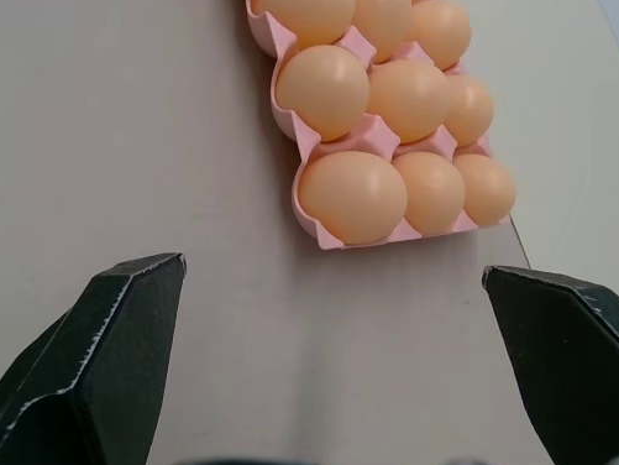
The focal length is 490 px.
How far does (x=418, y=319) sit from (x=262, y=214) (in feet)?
0.30

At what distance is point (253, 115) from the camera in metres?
0.24

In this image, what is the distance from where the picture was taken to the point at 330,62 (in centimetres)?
20.3

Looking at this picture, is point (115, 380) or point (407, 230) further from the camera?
point (407, 230)

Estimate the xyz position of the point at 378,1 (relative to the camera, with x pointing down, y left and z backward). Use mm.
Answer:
(-113, -34, -240)

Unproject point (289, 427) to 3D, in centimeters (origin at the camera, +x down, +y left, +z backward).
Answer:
(7.4, 0.7, -18.3)

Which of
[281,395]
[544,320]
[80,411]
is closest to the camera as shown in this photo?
[80,411]

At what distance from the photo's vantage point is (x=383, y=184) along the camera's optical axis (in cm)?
20.0

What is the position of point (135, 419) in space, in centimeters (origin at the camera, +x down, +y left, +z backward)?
(2.8, 2.6, -7.2)

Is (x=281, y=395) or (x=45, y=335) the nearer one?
(x=45, y=335)

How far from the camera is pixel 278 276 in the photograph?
8.18 inches

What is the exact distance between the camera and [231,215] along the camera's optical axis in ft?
0.68

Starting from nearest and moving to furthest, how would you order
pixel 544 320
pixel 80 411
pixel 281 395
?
pixel 80 411 < pixel 544 320 < pixel 281 395

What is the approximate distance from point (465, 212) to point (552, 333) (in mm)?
178

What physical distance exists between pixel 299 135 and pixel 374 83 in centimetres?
5.9

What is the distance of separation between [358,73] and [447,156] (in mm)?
72

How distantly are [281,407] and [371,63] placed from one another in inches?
6.76

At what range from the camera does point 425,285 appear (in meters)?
0.25

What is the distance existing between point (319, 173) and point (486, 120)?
0.11 meters

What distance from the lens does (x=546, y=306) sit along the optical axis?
7.9 cm

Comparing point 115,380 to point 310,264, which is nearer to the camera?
point 115,380

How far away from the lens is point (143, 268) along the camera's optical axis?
0.263 ft

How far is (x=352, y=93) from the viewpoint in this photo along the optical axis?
20.5cm
